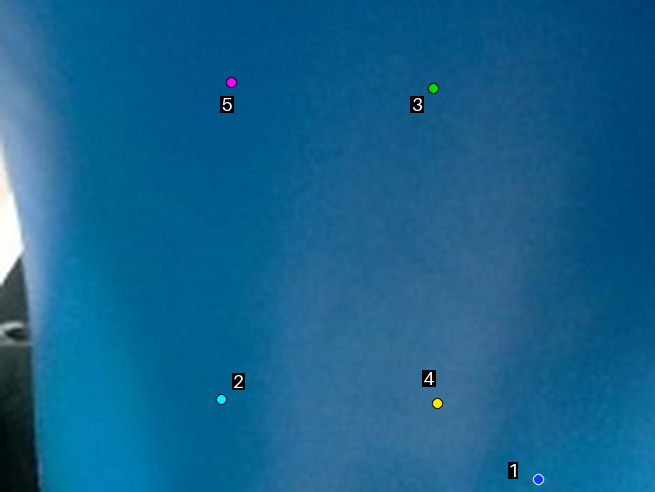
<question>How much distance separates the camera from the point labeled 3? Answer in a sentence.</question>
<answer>The camera is separated from the point labeled 3 by 45 millimeters.</answer>
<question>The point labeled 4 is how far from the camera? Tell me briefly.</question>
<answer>The camera depth at the point labeled 4 is 58 millimeters.</answer>
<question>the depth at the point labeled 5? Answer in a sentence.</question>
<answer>The point labeled 5 appears at a camera distance of 45 millimeters.</answer>
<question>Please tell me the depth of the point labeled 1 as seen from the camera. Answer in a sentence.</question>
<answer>The distance between the lens and the point labeled 1 is 64 millimeters.</answer>
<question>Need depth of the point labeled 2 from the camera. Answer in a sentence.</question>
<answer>The point labeled 2 has a depth from the camera of 58 millimeters.</answer>
